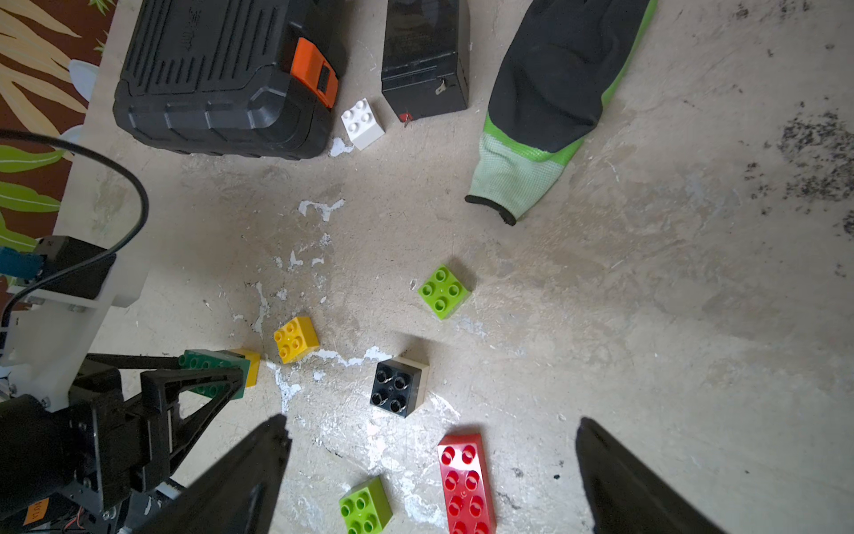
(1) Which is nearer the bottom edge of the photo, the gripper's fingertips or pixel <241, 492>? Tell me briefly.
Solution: Pixel <241, 492> is closer to the bottom edge than the gripper's fingertips.
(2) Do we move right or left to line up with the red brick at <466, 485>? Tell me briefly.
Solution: Confirmed: right.
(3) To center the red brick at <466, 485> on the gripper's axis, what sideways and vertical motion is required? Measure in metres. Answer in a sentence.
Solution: To line the gripper up with the red brick at <466, 485> in its own frame, it should move 0.029 m right and 0.144 m down.
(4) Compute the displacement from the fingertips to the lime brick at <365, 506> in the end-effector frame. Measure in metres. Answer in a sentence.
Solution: You'd move 0.049 m left, 0.183 m down and 0.073 m forward.
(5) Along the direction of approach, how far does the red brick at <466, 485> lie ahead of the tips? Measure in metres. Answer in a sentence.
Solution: It's 0.067 m.
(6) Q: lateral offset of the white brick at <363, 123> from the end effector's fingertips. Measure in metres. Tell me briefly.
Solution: Should be 0.064 m left.
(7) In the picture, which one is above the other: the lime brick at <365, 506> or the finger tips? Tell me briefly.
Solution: The finger tips appear above the lime brick at <365, 506> in the picture.
